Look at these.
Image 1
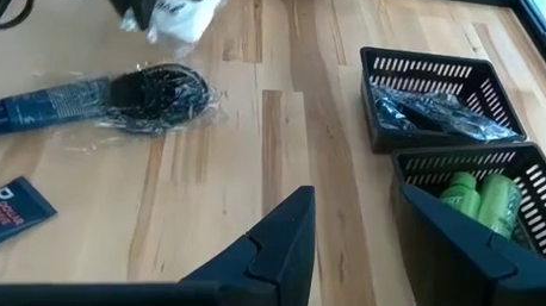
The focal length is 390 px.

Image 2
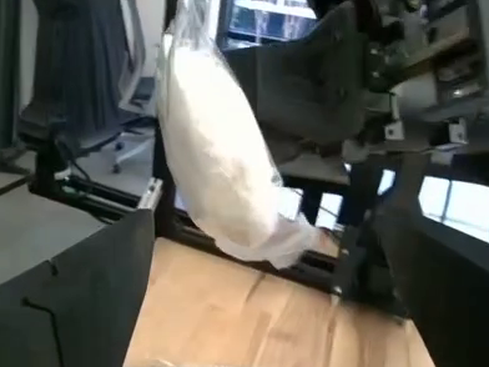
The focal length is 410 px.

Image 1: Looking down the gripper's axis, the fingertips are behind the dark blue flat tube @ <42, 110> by 210 millimetres.
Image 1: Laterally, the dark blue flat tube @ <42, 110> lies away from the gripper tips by 248 millimetres left.
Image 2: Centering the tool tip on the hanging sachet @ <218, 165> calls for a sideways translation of 16 millimetres left.
